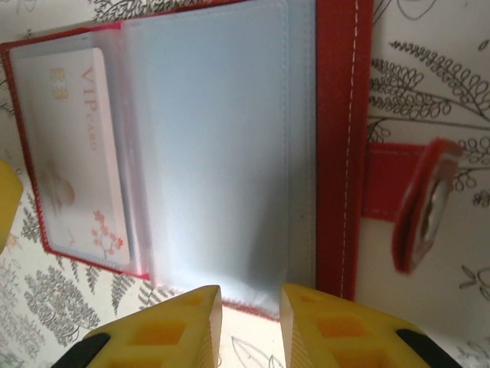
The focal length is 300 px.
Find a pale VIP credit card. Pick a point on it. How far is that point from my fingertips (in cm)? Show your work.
Where the fingertips would meet: pixel (251, 297), depth ≈ 9.3 cm
Pale VIP credit card: pixel (62, 87), depth ≈ 11.8 cm
Forward = object depth − fingertip depth = 11.8 − 9.3 = 2.5 cm
Right of the fingertips ≈ -7.5 cm
Down from the fingertips ≈ -7.4 cm
Distance = √(forward² + right² + down²) = √(2.5² + (-7.5)² + (-7.4)²) = 10.8 cm
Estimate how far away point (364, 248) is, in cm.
8.9
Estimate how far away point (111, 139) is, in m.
0.11
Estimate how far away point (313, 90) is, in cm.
8.4
